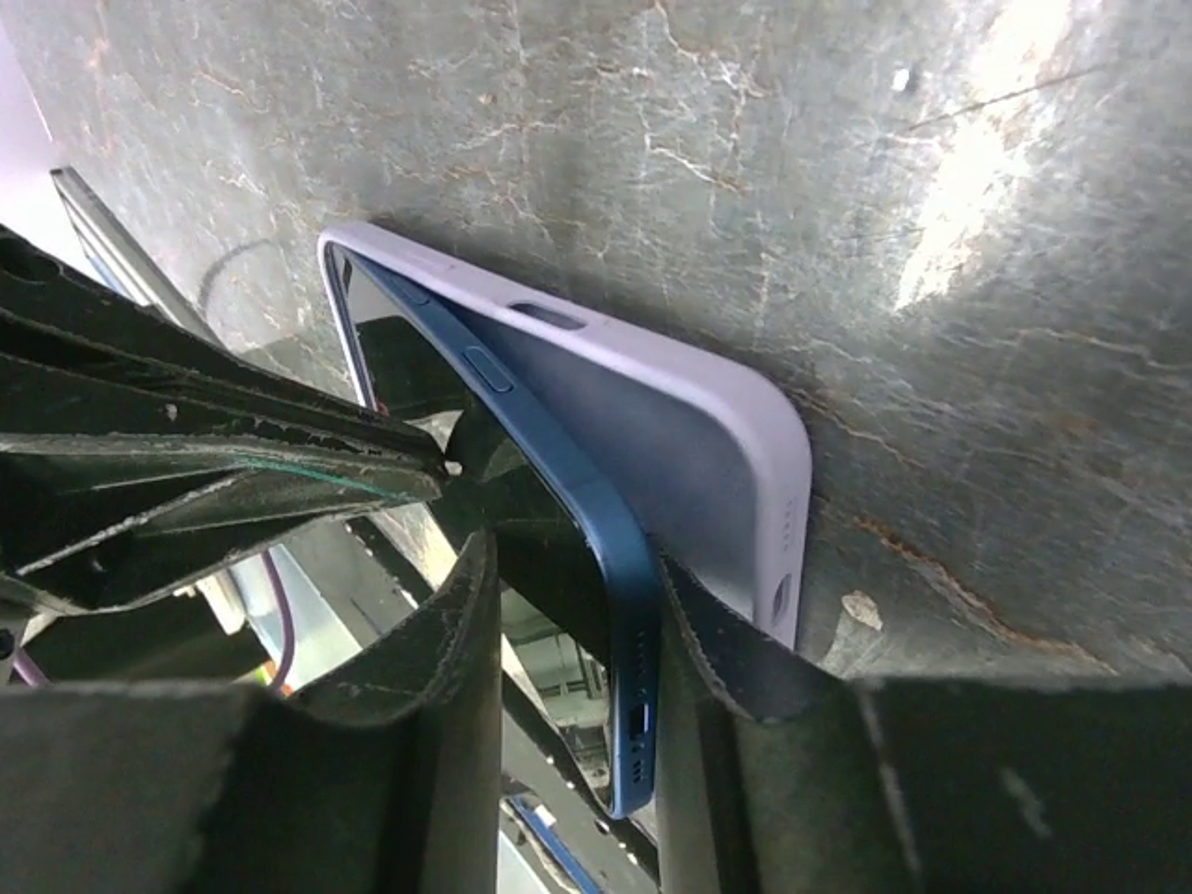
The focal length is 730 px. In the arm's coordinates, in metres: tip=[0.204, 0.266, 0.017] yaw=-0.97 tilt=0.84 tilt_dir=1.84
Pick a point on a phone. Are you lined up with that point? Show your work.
Phone: at (559, 474)
Going straight down, the gripper lands at: (632, 517)
Offset right in the picture ~ 0.010 m (measured parallel to the ground, though from here the point appears left of the landing spot)
Offset up in the picture ~ 0.033 m
Picture right, in the arm's axes = (cos(yaw), sin(yaw)) = (cos(-0.97), sin(-0.97)) = (0.565, -0.825)
Picture up, in the arm's axes = (-sin(yaw), cos(yaw)) = (0.825, 0.565)
Move = offset right * picture right + offset up * picture up = 0.010 * (0.565, -0.825) + 0.033 * (0.825, 0.565) = (0.033, 0.010) m
New position = tip + move = (0.204, 0.266) + (0.033, 0.010) = (0.237, 0.276) m
Distance to move = sqrt(0.033**2 + 0.010**2) = 0.034 m
Lined up (within 0.02 m)? 0.034 >= 0.02, so no
